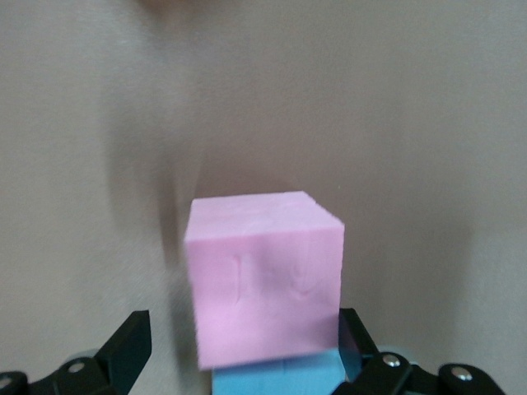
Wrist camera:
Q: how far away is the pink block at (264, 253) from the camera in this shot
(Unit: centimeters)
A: 12.0 cm.
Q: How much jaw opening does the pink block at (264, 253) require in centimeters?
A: 5.9 cm.
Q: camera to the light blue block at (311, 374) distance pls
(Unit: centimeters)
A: 14.6 cm.
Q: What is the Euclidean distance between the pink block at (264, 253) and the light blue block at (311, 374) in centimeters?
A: 7.0 cm.
